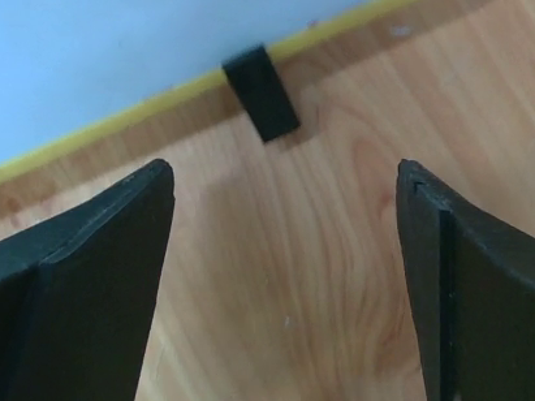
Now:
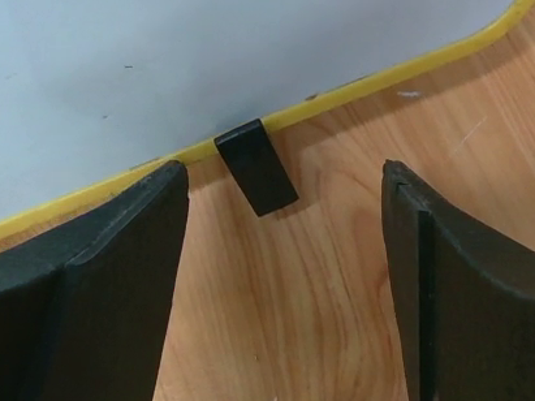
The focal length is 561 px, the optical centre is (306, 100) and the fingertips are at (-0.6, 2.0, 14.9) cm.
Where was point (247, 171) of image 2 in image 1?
[253, 97]
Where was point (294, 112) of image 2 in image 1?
[296, 40]
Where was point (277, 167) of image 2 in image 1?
[280, 95]
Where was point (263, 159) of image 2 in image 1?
[267, 87]
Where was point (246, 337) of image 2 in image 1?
[256, 262]
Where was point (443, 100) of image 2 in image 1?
[433, 38]
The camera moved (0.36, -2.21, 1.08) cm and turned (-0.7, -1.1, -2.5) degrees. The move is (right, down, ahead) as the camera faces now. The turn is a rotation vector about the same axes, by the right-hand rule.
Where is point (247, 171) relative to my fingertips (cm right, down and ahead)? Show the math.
Same point in image 1: (253, 97)
Lens distortion: small
Corrected for the turn = (253, 97) rotated by (0.7, 1.1, 2.5) degrees = (264, 88)
Parallax in y = 88 − 171 = -83 px
Pixels from centre = 88 − 100 = -12 px
Depth = (focal length × move down − pixels from centre × move ahead) ÷ parallax = (561 × (-2.21) − (-12) × 1.08) ÷ (-83) = (-1239.81 − (-12.96)) ÷ (-83) = -1226.85 ÷ (-83) = 14.8 cm
Right of the camera = (x − centre x) × depth ÷ focal length = (247 − 306) × 14.8 ÷ 561 = -1.6 cm
Down from the camera = (y − centre y) × depth ÷ focal length = (171 − 100) × 14.8 ÷ 561 = 1.9 cm
Offset = (right, down, depth) − fingertips = (-1.6, 1.9, 14.8) − (-0.6, 2.0, 14.9) = (-1.0, -0.1, -0.1) cm
Is that point where the fingertips would close? yes
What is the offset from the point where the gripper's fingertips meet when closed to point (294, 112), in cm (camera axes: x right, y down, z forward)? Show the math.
Same point in image 1: (296, 40)
Lens distortion: small
Corrected for the turn = (296, 40) rotated by (0.7, 1.1, 2.5) degrees = (310, 33)
Parallax in y = 33 − 112 = -79 px
Pixels from centre = 33 − 100 = -67 px
Depth = (focal length × move down − pixels from centre × move ahead) ÷ parallax = (561 × (-2.21) − (-67) × 1.08) ÷ (-79) = (-1239.81 − (-72.36)) ÷ (-79) = -1167.45 ÷ (-79) = 14.8 cm
Right of the camera = (x − centre x) × depth ÷ focal length = (294 − 306) × 14.8 ÷ 561 = -0.3 cm
Down from the camera = (y − centre y) × depth ÷ focal length = (112 − 100) × 14.8 ÷ 561 = 0.3 cm
Offset = (right, down, depth) − fingertips = (-0.3, 0.3, 14.8) − (-0.6, 2.0, 14.9) = (0.3, -1.7, -0.1) cm
Is that point where the fingertips would close? maybe
